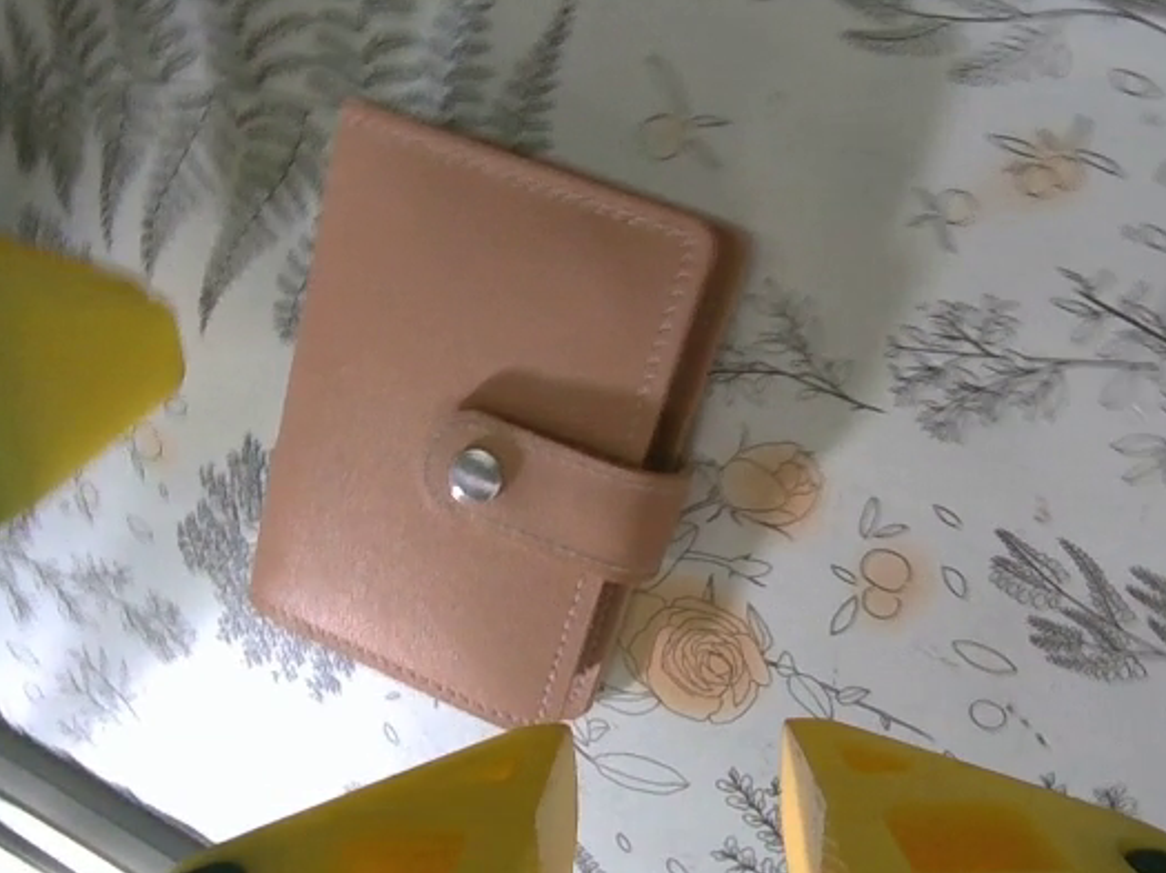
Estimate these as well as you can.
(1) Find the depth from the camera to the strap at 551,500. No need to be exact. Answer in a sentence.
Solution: It's about 150mm away.
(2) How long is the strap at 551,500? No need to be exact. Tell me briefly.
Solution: Roughly 45mm.
